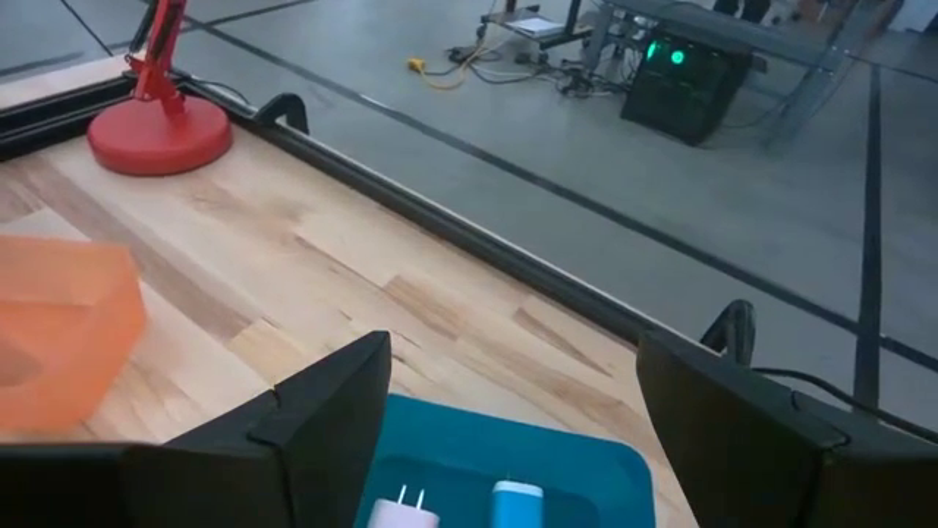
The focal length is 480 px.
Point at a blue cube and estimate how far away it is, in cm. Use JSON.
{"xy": [516, 503], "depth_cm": 29.7}
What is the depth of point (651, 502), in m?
0.290
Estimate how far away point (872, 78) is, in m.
3.732
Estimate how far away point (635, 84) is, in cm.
258.0
